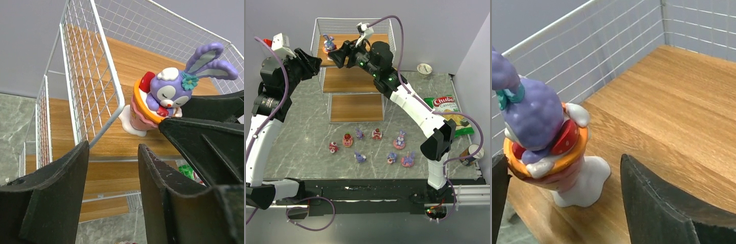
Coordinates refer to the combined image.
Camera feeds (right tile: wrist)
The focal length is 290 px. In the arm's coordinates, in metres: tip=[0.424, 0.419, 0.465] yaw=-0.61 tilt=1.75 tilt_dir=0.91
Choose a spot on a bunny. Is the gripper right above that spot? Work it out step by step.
Bunny: at (542, 116)
Going straight down, the gripper lands at: (582, 198)
Offset right in the image ≈ 0.009 m, ignoring height (the point only appears left of the landing spot because of the viewpoint)
Offset up in the image ≈ -0.020 m, ignoring height (the point only appears above the landing spot because of the viewpoint)
Image right, in the arm's axes = (cos(yaw), sin(yaw)) = (cos(-0.61), sin(-0.61)) = (0.820, -0.573)
Image up, in the arm's axes = (-sin(yaw), cos(yaw)) = (0.573, 0.820)
Move = offset right × image right + offset up × image up = 0.009 × (0.820, -0.573) + (-0.020) × (0.573, 0.820) = (-0.004, -0.022) m
New position = tip + move = (0.424, 0.419) + (-0.004, -0.022) = (0.420, 0.397) m
Length of the move = √((-0.004)² + (-0.022)²) = 0.022 m
Lined up (within 0.02 m)? 0.022 ≥ 0.02, so no
